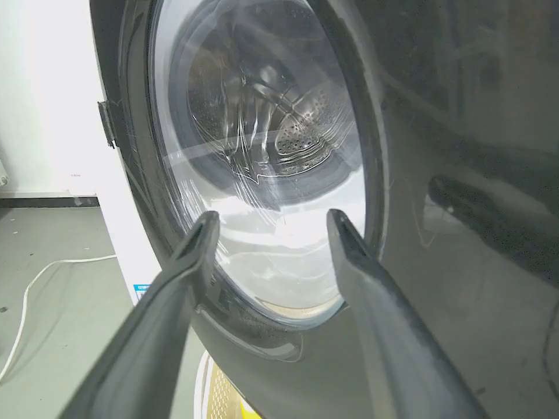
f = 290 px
<question>Is it the point at (76,335) or the point at (54,248) that's farther from the camera?</question>
<answer>The point at (54,248)</answer>
<question>Check whether the point at (41,72) lies at a greater depth than the point at (85,59).</question>
<answer>Yes</answer>
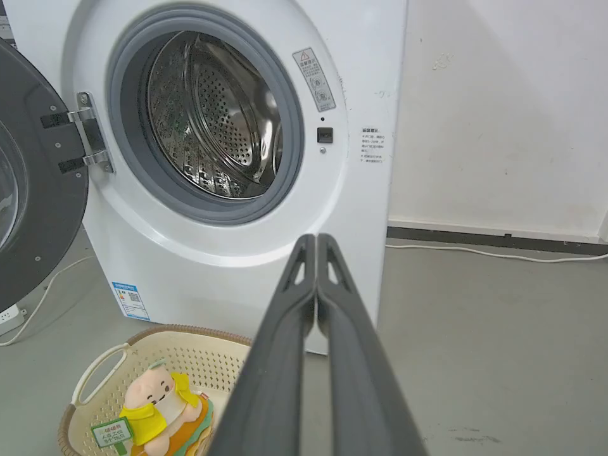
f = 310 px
<question>Is it the point at (339,35) or the point at (605,266) that's farther from the camera?</question>
<answer>The point at (605,266)</answer>
<question>Check whether the point at (121,403) lies at a greater depth than the point at (177,172).</question>
<answer>No</answer>
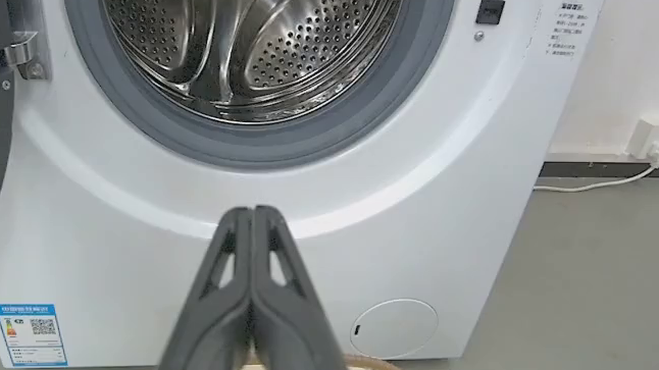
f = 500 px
<question>Is it the point at (402,253) or the point at (142,118) that's farther from the camera?</question>
<answer>The point at (402,253)</answer>
<question>Check whether the point at (549,257) lies at a greater depth than the point at (499,309).</question>
<answer>Yes</answer>
